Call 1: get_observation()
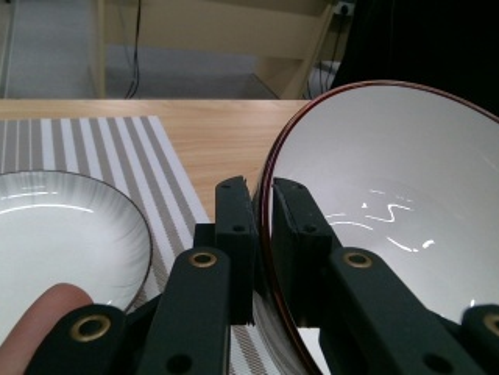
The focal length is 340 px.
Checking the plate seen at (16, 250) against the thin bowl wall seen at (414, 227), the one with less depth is the thin bowl wall.
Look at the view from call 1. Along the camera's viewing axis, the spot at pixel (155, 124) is 46.9 cm out.
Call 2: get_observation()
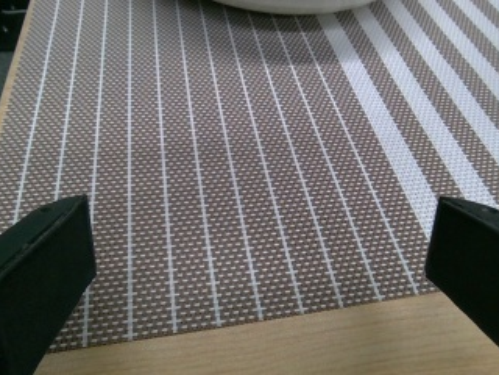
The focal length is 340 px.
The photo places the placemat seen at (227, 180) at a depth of 12.8 cm.
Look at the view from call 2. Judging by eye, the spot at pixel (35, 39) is 16.3 cm from the camera.
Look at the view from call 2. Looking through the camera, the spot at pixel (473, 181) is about 14.0 cm away.
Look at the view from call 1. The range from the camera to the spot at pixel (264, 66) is 238.7 cm.
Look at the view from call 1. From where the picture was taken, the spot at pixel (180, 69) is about 223.7 cm away.
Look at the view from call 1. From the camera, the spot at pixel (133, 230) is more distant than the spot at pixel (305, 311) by 20.9 cm.
